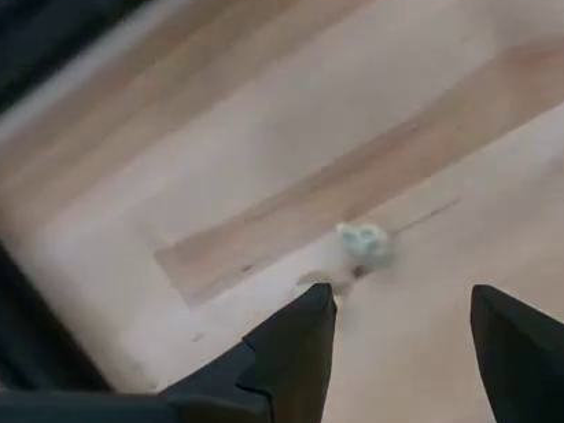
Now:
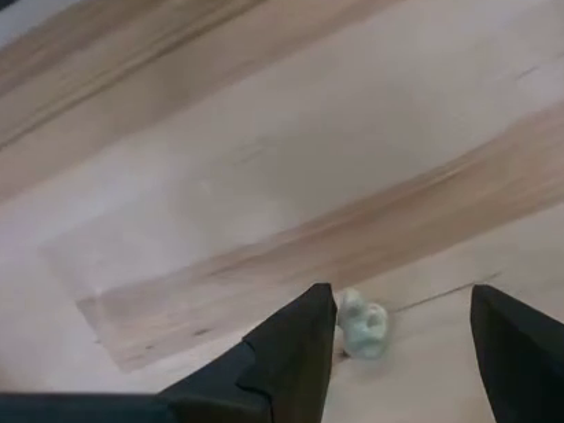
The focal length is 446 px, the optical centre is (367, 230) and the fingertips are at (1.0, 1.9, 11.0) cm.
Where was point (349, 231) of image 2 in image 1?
[351, 174]
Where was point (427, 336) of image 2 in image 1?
[421, 250]
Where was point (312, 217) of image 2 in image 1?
[321, 166]
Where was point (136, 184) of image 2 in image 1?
[192, 158]
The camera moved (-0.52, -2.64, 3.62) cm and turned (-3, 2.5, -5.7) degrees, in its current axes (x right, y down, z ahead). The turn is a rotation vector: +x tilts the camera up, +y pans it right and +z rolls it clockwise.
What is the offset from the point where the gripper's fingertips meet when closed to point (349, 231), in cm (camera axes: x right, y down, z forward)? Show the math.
Match in image 1: (351, 174)
Lens distortion: small
Corrected for the turn = (351, 174) rotated by (3, -2.5, 5.7) degrees = (338, 148)
Parallax in y = 148 − 231 = -83 px
Pixels from centre = 148 − 230 = -82 px
Depth = (focal length × move down − pixels from centre × move ahead) ÷ parallax = (446 × (-2.64) − (-82) × 3.62) ÷ (-83) = (-1177.44 − (-296.84)) ÷ (-83) = -880.6 ÷ (-83) = 10.6 cm
Right of the camera = (x − centre x) × depth ÷ focal length = (349 − 367) × 10.6 ÷ 446 = -0.4 cm
Down from the camera = (y − centre y) × depth ÷ focal length = (231 − 230) × 10.6 ÷ 446 = 0.0 cm
From the fingertips = (right, down, depth) − fingertips = (-0.4, 0.0, 10.6) − (1.0, 1.9, 11.0) = (-1.4, -1.9, -0.4) cm
Between the fingers? no
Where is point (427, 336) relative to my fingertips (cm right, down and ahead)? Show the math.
Match in image 1: (421, 250)
Lens distortion: small
Corrected for the turn = (421, 250) rotated by (3, -2.5, 5.7) degrees = (400, 231)
Parallax in y = 231 − 336 = -105 px
Pixels from centre = 231 − 230 = 1 px
Depth = (focal length × move down − pixels from centre × move ahead) ÷ parallax = (446 × (-2.64) − 1 × 3.62) ÷ (-105) = (-1177.44 − 3.62) ÷ (-105) = -1181.06 ÷ (-105) = 11.2 cm
Right of the camera = (x − centre x) × depth ÷ focal length = (427 − 367) × 11.2 ÷ 446 = 1.5 cm
Down from the camera = (y − centre y) × depth ÷ focal length = (336 − 230) × 11.2 ÷ 446 = 2.7 cm
From the fingertips = (right, down, depth) − fingertips = (1.5, 2.7, 11.2) − (1.0, 1.9, 11.0) = (0.5, 0.8, 0.2) cm
Between the fingers? yes
